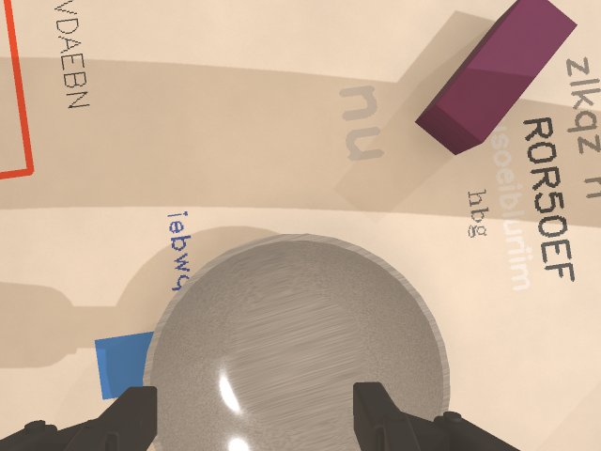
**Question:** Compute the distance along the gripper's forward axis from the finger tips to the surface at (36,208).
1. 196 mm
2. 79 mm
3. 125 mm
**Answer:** 2

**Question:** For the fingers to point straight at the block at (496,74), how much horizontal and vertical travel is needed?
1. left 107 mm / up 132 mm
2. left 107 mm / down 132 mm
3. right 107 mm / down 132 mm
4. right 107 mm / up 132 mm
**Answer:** 4

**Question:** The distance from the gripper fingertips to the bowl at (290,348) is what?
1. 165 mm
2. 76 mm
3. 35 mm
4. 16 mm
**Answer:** 2

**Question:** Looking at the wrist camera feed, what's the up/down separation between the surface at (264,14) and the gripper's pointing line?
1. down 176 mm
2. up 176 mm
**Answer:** 2

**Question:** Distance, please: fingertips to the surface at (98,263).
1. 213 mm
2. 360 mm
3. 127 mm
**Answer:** 3

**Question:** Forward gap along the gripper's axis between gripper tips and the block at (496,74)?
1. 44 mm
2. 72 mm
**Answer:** 1

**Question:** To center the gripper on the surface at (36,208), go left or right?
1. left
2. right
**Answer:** 1

